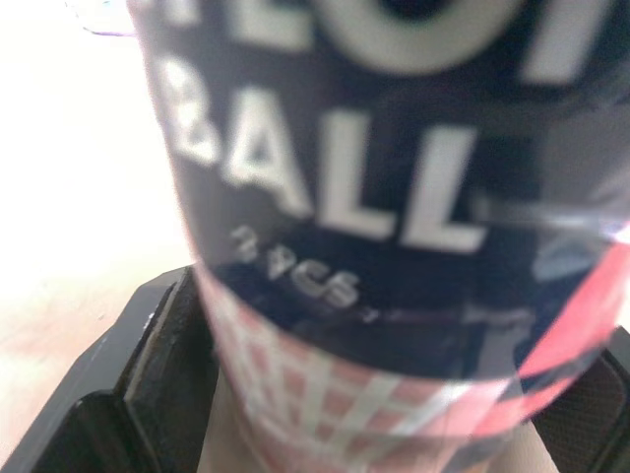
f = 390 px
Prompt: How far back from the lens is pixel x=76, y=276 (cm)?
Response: 11.2 cm

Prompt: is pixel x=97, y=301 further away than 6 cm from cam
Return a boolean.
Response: True

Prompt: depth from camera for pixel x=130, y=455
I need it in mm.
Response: 59 mm

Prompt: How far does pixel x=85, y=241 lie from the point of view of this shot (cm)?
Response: 12.3 cm

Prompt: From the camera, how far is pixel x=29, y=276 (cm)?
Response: 11.1 cm

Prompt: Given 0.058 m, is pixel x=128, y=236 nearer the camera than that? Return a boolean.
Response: False

